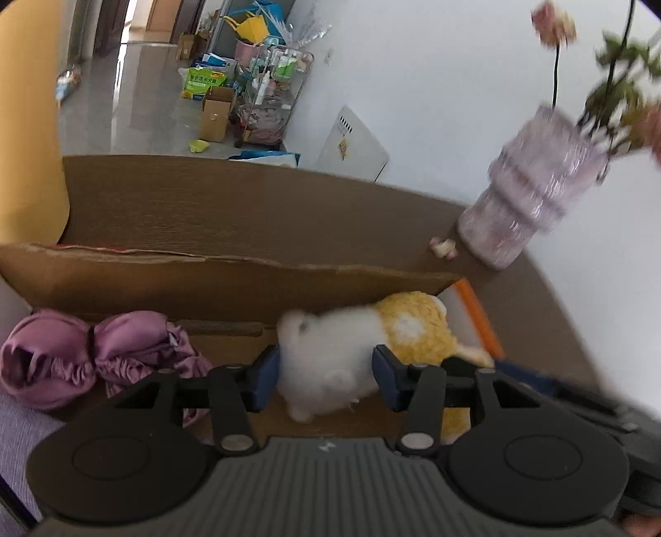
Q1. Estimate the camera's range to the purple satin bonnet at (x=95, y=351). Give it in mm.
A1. 114mm

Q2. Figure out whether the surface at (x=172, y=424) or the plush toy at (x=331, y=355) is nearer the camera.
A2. the surface at (x=172, y=424)

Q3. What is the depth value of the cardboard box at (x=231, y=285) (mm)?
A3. 161mm

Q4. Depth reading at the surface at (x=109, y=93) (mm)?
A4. 1671mm

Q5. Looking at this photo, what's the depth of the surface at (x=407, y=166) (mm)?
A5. 876mm

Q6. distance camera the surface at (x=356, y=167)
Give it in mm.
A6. 1074mm

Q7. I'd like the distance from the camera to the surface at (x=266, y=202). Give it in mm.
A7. 292mm

